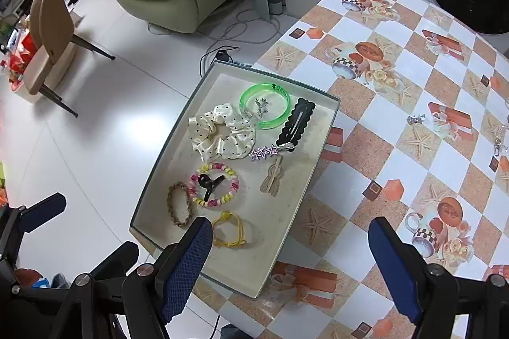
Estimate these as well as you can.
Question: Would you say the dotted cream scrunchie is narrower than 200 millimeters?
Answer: Yes.

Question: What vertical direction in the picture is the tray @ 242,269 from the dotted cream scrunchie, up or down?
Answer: down

